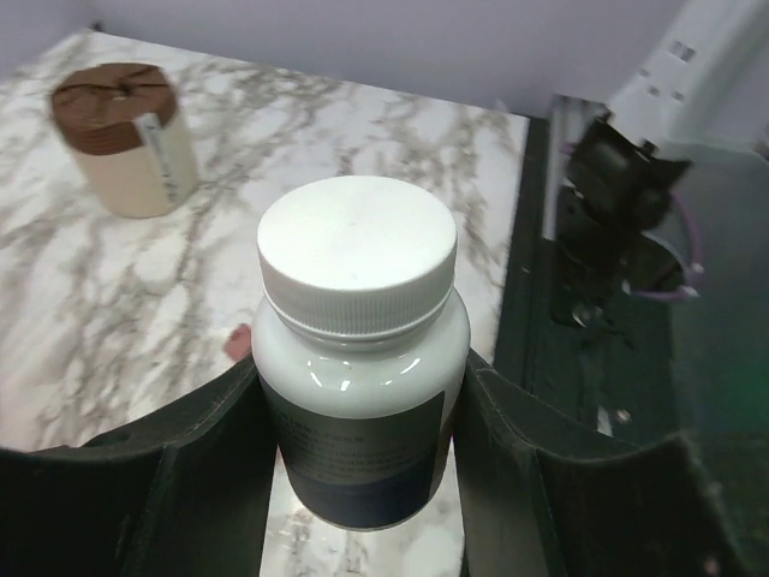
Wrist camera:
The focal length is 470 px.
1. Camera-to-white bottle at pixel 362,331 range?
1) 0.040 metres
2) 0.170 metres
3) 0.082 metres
3
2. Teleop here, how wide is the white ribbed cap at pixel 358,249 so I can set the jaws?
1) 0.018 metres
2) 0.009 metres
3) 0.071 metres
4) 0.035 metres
4
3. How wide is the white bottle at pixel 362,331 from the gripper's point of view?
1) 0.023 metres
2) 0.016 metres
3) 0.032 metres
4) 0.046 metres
4
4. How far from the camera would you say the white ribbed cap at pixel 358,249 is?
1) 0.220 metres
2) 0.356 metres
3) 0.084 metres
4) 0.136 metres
3
